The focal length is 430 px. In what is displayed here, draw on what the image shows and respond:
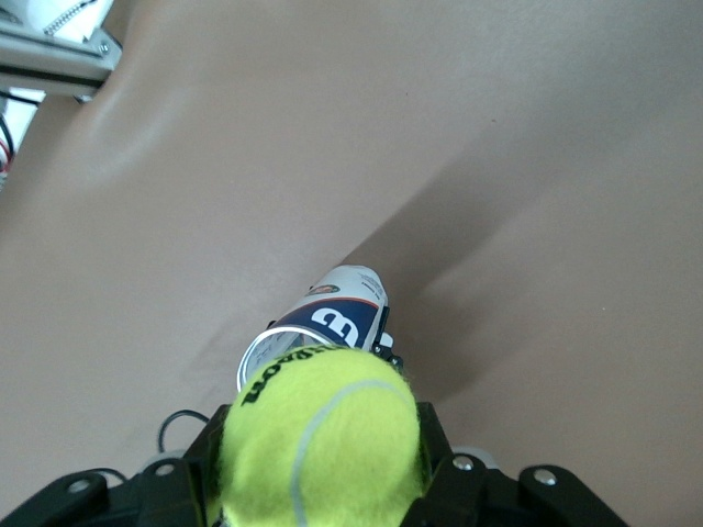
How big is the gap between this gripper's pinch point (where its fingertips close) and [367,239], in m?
0.28

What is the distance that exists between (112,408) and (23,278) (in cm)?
20.4

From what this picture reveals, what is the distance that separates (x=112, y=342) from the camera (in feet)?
1.76

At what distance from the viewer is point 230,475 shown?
125 millimetres

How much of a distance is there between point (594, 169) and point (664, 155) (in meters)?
0.06

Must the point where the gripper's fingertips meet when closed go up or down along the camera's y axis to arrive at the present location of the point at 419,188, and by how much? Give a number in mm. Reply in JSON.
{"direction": "up", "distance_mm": 134}

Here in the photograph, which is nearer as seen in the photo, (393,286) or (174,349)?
(393,286)

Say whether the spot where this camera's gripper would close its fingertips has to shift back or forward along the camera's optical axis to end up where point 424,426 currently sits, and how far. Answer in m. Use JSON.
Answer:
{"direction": "back", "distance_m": 0.028}

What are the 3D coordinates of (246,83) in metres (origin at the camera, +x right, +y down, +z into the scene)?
(-0.105, -0.176, 0.411)

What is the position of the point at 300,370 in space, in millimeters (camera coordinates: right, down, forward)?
(-18, 35, 139)

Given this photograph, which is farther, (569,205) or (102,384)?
(102,384)

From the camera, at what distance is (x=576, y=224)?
0.39 m

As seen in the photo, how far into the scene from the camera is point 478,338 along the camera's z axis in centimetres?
44.3

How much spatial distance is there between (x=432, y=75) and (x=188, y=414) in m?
0.49

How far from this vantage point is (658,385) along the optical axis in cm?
42.1

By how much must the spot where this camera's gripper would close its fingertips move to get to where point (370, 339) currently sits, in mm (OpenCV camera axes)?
(23, -6, 144)

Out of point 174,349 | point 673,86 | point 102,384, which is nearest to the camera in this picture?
point 673,86

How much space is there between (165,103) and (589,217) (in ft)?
1.41

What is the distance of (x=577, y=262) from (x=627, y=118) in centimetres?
13.2

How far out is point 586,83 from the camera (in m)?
0.36

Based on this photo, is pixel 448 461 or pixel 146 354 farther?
pixel 146 354

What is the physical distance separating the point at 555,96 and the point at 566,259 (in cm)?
14.9

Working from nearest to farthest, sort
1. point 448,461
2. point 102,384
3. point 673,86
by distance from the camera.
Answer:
point 448,461
point 673,86
point 102,384

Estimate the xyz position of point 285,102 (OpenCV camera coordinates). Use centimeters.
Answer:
(-6.7, -15.7, 41.0)

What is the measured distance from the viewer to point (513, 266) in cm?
41.4

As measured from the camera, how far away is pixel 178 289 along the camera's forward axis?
49.4 cm

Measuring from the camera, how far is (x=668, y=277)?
1.278 ft
